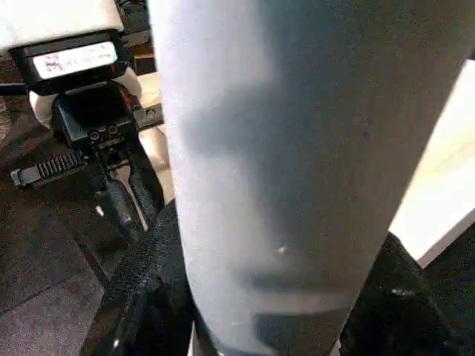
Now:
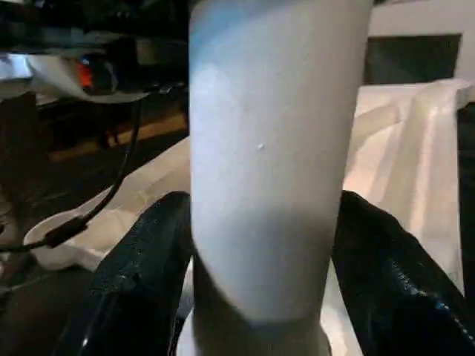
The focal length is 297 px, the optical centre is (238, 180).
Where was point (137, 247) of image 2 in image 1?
on the gripper
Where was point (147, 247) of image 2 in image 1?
on the gripper
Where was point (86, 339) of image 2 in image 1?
on the gripper
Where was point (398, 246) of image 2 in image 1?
on the gripper
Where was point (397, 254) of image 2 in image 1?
on the gripper
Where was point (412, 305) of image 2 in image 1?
on the gripper
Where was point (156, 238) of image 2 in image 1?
on the gripper
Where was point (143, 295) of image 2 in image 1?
on the gripper
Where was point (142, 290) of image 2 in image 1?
on the gripper
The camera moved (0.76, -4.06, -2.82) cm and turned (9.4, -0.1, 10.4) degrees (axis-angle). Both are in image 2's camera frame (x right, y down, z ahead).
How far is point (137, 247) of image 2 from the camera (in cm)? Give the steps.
Match in image 1: it moves with the camera, so can't triangulate
Estimated depth ~ 7.2 cm
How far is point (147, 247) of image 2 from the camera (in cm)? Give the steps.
Match in image 1: it moves with the camera, so can't triangulate
Estimated depth ~ 7.3 cm
